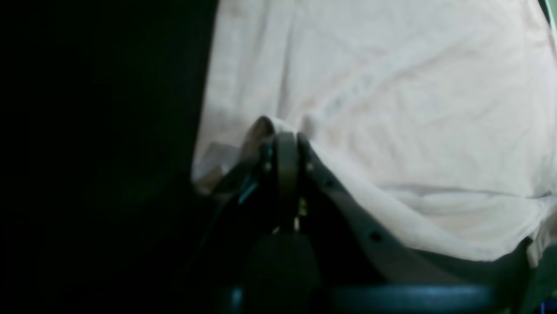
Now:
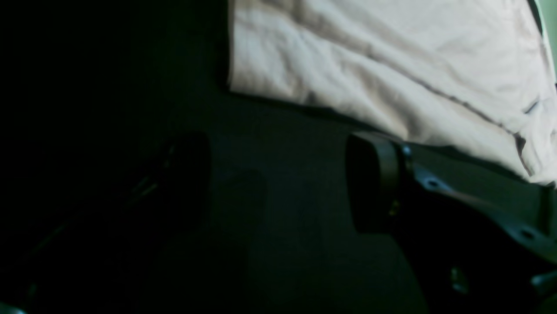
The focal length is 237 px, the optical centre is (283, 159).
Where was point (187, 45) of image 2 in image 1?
[150, 91]
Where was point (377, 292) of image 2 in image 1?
out of view
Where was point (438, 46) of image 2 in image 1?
[436, 53]
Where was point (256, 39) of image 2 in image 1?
[226, 75]
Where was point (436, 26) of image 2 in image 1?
[433, 31]
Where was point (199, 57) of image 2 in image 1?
[164, 102]
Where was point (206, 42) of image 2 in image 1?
[172, 84]
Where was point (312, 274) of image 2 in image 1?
out of view
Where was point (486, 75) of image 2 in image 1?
[491, 77]
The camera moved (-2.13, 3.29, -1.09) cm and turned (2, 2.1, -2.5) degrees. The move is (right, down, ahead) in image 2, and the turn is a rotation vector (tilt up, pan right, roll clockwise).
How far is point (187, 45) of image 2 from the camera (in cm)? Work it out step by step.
Same point in image 1: (150, 91)
Lens distortion: small
Without the rotation = (150, 91) rotated by (-2, -2.1, 2.5) degrees = (143, 93)
Disparity in y = 93 - 45 = 48 px
Pixels from centre = 93 - 159 = -66 px
Depth = (focal length × move down - pixels from centre × move ahead) / disparity = (237 × 3.29 - (-66) × (-1.09)) / 48 = (779.73 - 71.94) / 48 = 707.79 / 48 = 14.7 cm
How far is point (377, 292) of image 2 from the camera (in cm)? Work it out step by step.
Same point in image 1: out of view, so can't triangulate
Depth ≈ 20.0 cm
